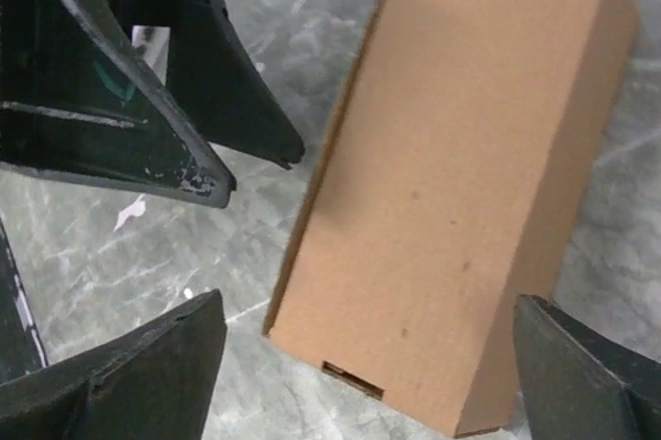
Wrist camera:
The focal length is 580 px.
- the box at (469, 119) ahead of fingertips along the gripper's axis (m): 0.090
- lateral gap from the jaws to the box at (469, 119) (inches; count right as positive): 1.4
